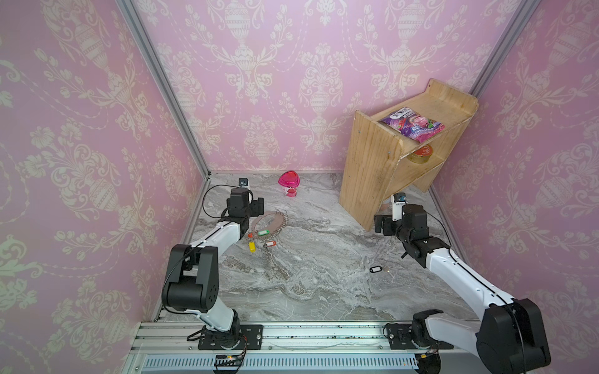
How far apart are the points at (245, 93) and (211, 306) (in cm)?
79.6
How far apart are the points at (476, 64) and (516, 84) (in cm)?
16.3
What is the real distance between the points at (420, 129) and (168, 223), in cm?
99.7
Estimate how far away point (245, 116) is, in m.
1.023
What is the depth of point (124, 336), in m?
0.707
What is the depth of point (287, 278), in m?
0.874
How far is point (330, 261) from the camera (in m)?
0.919
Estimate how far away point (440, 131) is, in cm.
75.0
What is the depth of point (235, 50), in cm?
82.9
